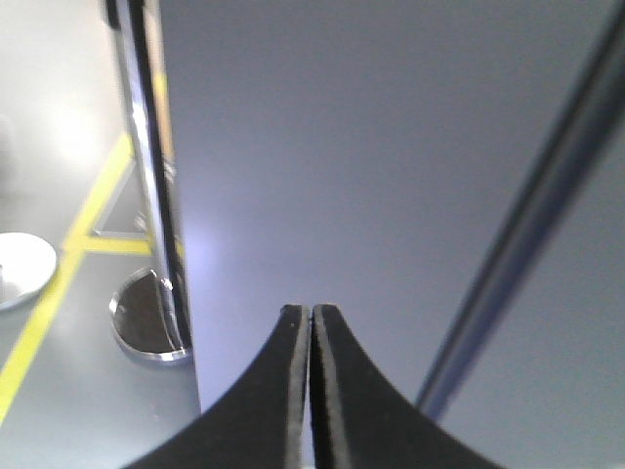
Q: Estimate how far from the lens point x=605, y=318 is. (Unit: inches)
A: 24.7
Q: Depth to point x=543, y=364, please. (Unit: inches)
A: 27.8
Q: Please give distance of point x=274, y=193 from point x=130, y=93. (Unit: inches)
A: 18.8
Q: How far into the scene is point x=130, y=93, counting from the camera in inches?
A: 33.3
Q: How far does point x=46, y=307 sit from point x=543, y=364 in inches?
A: 46.8
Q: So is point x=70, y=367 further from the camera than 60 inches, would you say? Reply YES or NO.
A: NO
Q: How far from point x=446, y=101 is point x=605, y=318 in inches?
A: 15.8
